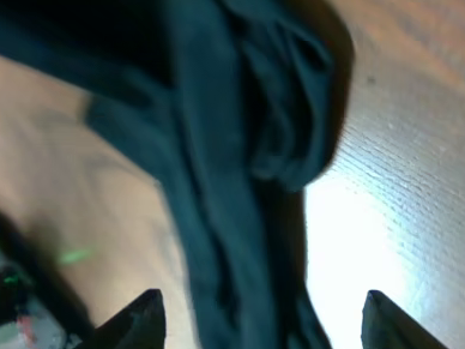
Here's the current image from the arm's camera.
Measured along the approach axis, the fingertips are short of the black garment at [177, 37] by 22.3 cm.
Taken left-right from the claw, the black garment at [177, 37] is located 6.3 cm to the left.
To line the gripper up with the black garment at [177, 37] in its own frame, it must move 4.7 cm up.
